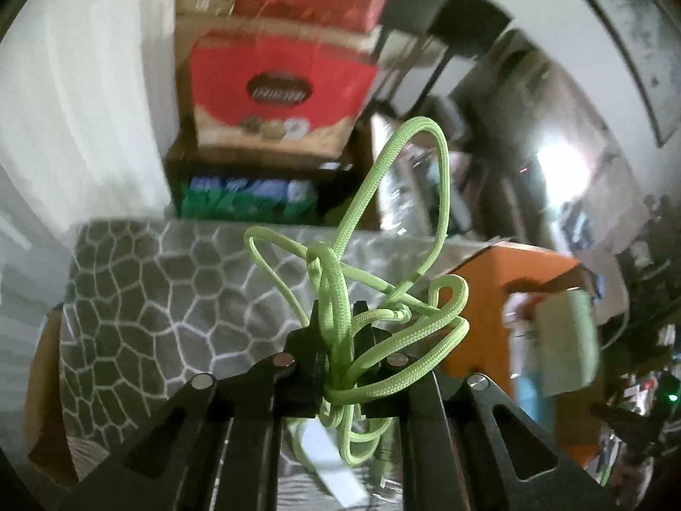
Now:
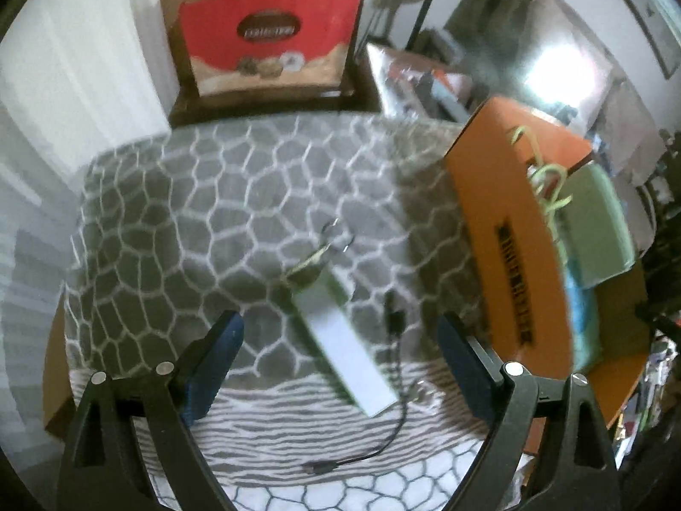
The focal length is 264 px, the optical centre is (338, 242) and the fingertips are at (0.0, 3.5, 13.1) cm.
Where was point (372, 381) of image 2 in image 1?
[346, 480]
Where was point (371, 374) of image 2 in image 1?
[346, 475]
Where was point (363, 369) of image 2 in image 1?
[340, 471]
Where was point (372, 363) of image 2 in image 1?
[348, 467]
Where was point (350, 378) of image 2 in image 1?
[329, 479]
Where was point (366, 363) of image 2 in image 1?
[343, 467]
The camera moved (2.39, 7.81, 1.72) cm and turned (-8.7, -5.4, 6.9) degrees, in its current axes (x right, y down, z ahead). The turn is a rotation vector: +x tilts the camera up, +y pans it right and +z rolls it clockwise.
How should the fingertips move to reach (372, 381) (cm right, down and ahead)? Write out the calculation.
Same point in image 1: (346, 480)
Lens distortion: too large to triangulate
Depth ≈ 15.1 cm
Right of the camera ≈ 2.2 cm
Down from the camera ≈ 8.8 cm
From the fingertips = (right, down, depth) - fingertips = (2.2, 8.8, 15.1) - (0.0, 3.5, 13.1) = (2.2, 5.3, 2.0) cm
Would the fingertips close on that exact spot? no
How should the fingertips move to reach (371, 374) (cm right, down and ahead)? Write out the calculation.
Same point in image 1: (346, 475)
Lens distortion: too large to triangulate
Depth ≈ 15.3 cm
Right of the camera ≈ 2.0 cm
Down from the camera ≈ 8.4 cm
From the fingertips = (right, down, depth) - fingertips = (2.0, 8.4, 15.3) - (0.0, 3.5, 13.1) = (2.0, 4.9, 2.2) cm
Would the fingertips close on that exact spot? no
